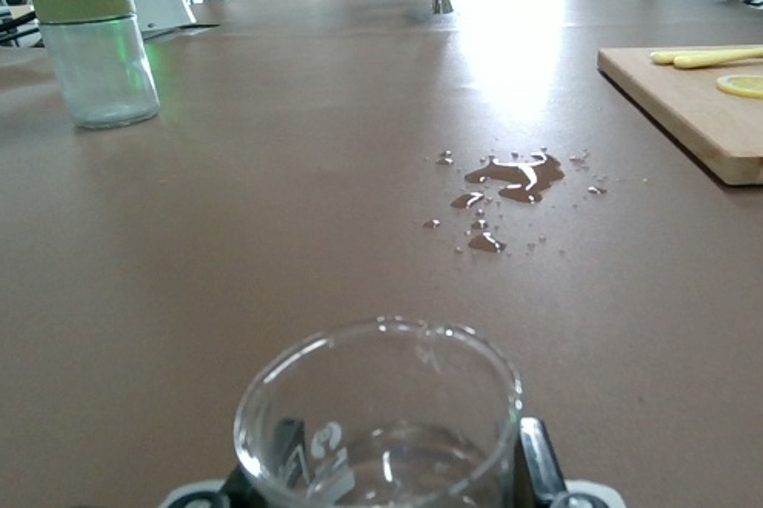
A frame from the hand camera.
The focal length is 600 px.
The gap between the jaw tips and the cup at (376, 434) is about 1.6 centimeters.
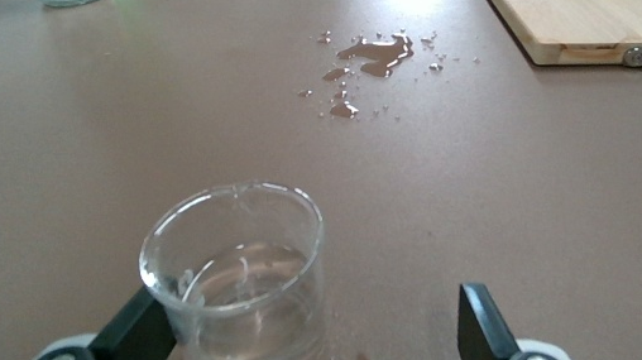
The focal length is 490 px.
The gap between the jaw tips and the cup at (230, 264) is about 3.2 centimeters.
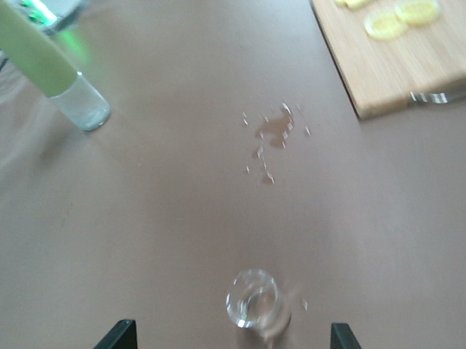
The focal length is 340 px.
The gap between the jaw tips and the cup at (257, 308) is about 17.7 centimeters.
